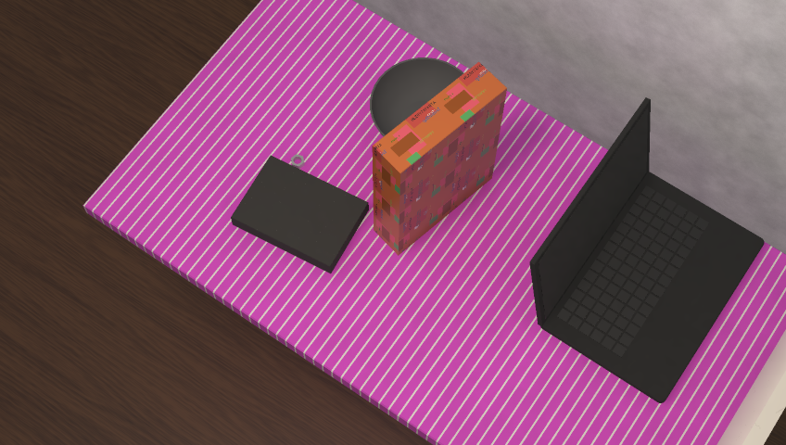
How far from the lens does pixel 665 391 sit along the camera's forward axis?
1.917 metres

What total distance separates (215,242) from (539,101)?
0.692 metres

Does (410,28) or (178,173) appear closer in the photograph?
(178,173)

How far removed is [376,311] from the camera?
197.8cm

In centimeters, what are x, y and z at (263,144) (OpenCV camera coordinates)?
(-20.4, -12.4, 209.3)

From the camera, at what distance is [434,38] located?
7.981 ft

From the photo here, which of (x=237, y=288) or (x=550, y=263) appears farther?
(x=237, y=288)

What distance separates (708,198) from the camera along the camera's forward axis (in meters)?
2.301

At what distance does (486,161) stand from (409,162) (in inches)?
9.86

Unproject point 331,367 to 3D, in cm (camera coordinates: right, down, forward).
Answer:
(-9.0, 21.3, 194.1)

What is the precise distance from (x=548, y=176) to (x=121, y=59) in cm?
126.5

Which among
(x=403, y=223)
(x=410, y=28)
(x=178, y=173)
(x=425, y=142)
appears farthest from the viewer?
(x=410, y=28)

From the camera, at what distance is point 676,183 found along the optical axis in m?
2.325

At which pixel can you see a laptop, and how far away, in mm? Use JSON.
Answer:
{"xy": [638, 268], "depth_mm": 1995}

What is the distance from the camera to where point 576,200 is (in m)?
1.836

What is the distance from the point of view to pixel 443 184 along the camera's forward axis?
1920mm

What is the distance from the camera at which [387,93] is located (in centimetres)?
210.6

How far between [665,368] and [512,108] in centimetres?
48.5
